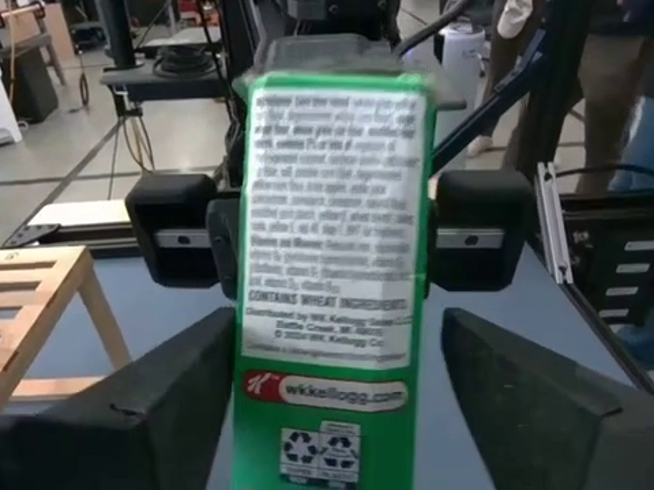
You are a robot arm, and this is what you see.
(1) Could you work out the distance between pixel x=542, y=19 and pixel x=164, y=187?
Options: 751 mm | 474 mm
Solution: 474 mm
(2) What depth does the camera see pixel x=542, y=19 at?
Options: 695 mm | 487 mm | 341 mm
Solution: 487 mm
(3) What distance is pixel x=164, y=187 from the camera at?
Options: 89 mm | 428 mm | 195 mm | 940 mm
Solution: 195 mm
